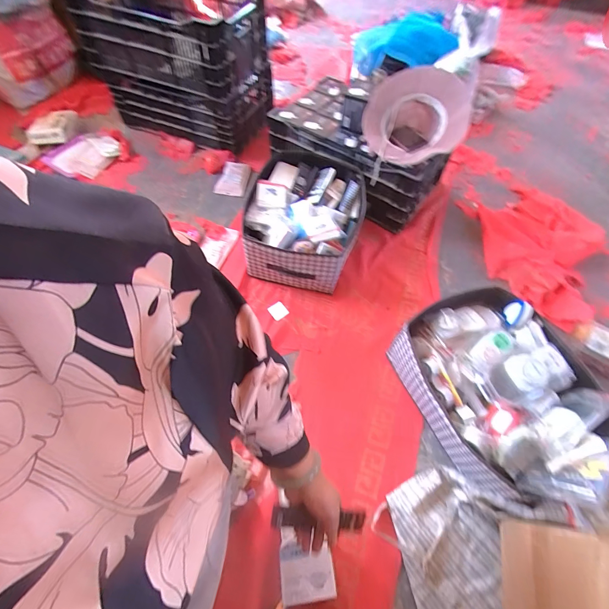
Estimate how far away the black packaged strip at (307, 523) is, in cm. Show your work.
Opposite edges: (271, 518), (365, 522)
Real span ≈ 14.2 cm
Apparent span = sqrt((365 - 271)^2 + (522 - 518)^2) = 94 px
Focal length ≈ 320 px
Distance from the camera = focal length * real span / apparent span = 320 * 14.2 / 94 = 48.3 cm
